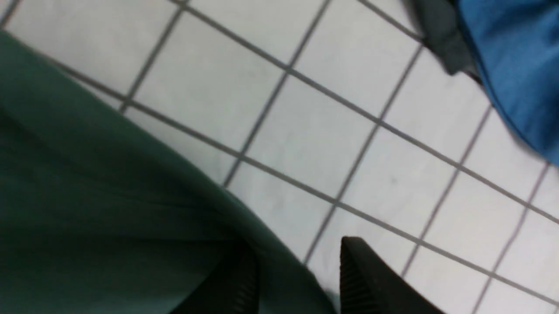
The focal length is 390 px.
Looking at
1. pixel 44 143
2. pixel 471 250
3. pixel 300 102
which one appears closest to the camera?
pixel 44 143

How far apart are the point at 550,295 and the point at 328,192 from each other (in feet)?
0.475

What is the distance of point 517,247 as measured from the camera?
0.656 ft

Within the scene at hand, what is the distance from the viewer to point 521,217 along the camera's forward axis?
0.198 metres

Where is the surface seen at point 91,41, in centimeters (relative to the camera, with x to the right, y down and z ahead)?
(-6.4, -4.1, 13.5)

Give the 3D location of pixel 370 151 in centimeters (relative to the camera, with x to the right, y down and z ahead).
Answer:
(4.0, -0.4, 17.1)

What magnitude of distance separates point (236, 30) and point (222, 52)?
1.0cm

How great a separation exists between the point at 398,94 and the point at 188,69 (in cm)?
8.9

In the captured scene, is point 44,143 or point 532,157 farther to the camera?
point 532,157

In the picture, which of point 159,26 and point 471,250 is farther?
point 471,250

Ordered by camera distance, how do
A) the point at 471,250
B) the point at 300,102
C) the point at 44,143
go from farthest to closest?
the point at 471,250 > the point at 300,102 > the point at 44,143

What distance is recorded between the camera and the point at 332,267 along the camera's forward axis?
0.172m

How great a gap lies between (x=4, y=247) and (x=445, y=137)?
179 mm

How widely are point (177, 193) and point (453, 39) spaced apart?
0.135m

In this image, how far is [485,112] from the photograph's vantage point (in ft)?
0.609

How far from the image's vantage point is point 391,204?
0.177 m

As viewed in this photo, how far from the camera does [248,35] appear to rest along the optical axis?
0.496ft

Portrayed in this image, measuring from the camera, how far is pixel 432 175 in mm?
181

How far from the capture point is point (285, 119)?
0.159 metres

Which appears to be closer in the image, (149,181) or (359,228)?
(149,181)

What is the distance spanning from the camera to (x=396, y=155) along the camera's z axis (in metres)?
0.175

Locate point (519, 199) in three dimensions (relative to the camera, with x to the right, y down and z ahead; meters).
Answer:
(0.119, 0.019, 0.197)

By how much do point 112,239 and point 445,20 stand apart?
0.532ft
